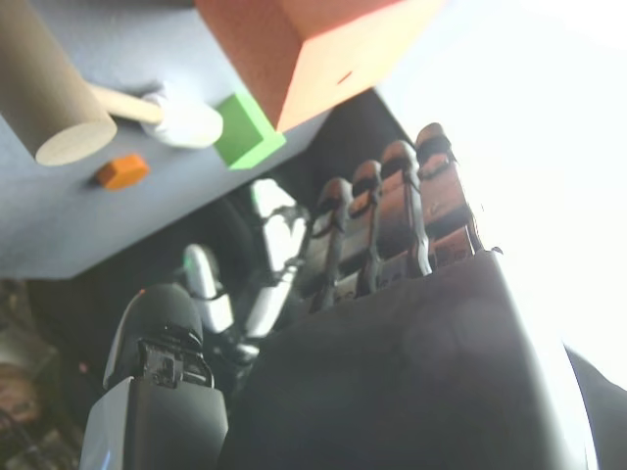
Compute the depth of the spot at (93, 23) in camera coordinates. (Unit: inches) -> Approximately 7 in
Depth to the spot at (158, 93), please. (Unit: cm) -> Approximately 28 cm
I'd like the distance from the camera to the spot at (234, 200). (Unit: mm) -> Approximately 824 mm
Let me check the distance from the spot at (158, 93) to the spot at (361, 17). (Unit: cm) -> Approximately 21 cm
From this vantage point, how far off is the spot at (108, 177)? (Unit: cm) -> Approximately 34 cm
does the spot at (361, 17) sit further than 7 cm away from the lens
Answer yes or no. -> Yes
